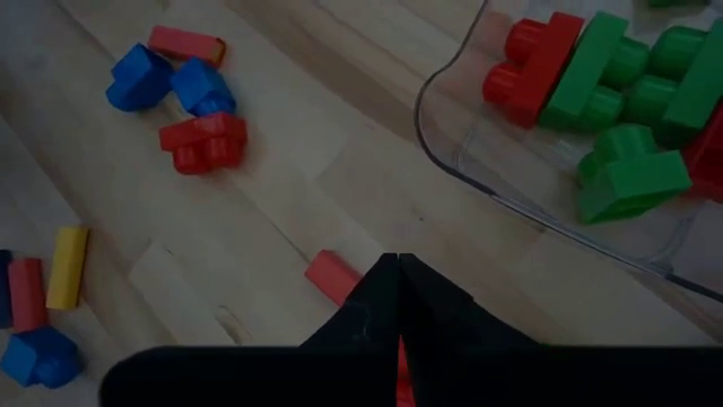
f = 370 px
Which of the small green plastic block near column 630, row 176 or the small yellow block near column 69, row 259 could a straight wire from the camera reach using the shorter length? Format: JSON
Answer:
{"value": "the small green plastic block"}
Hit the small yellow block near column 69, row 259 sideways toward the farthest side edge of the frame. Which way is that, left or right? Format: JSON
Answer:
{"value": "right"}
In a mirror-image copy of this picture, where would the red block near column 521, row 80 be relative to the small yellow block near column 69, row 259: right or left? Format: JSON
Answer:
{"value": "left"}
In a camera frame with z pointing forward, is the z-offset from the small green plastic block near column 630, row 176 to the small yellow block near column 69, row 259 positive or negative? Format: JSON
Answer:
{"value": "positive"}
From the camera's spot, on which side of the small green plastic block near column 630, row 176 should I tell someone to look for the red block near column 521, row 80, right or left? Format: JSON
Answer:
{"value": "left"}
